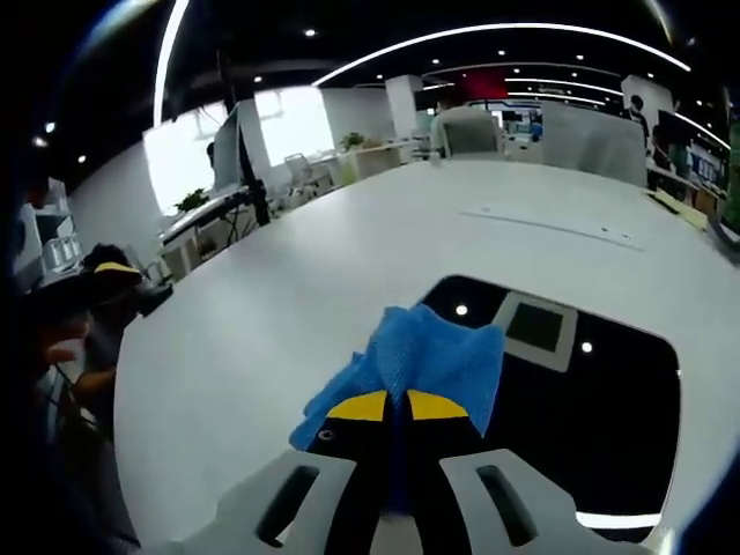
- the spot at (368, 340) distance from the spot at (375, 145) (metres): 4.01
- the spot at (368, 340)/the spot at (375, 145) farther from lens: spot at (375, 145)
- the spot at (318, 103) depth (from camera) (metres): 4.02
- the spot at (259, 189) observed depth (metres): 0.67
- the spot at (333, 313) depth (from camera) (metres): 0.21
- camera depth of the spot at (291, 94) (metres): 3.58
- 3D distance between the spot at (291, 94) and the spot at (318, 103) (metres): 0.65
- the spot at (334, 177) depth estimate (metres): 3.86
